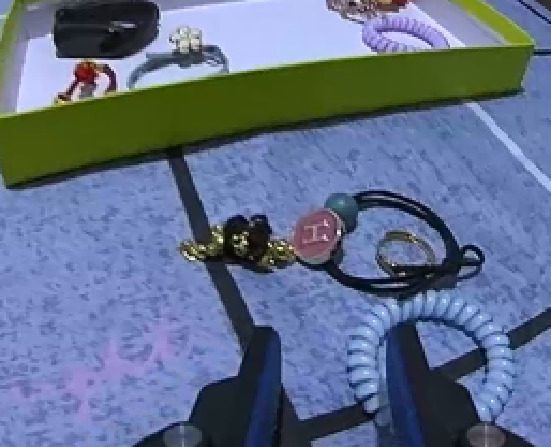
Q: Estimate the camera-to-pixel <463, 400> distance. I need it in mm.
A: approximately 86 millimeters
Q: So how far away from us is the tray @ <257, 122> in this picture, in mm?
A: approximately 218 millimeters
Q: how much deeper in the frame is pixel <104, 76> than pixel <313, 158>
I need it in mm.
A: approximately 38 millimeters
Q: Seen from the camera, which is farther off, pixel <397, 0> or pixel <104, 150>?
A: pixel <397, 0>
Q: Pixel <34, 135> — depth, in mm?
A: approximately 183 millimeters
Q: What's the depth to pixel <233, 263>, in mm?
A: approximately 175 millimeters
